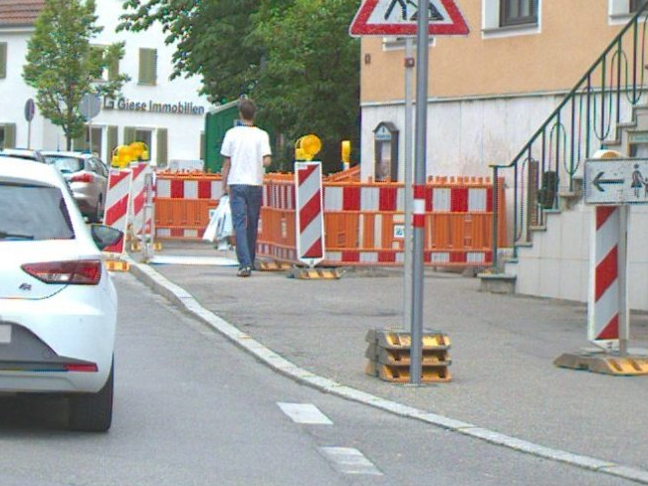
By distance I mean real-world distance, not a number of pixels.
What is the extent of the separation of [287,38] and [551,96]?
44.3ft

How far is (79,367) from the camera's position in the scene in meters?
16.9

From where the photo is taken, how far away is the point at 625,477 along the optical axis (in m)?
17.4

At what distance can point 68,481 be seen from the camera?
1578 centimetres

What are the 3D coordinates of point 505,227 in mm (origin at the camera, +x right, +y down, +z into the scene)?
(1976, -167, 37339)

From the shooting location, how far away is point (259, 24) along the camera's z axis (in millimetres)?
51750

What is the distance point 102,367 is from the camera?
668 inches

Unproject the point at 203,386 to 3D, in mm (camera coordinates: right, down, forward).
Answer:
(-785, 933, 22283)

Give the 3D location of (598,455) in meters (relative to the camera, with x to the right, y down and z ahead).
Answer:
(1.47, 1.13, 18.49)

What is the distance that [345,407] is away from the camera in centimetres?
2150

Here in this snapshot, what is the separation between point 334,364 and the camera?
25.1m

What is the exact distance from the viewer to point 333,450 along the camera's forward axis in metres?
18.3

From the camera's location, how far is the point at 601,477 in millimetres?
17533
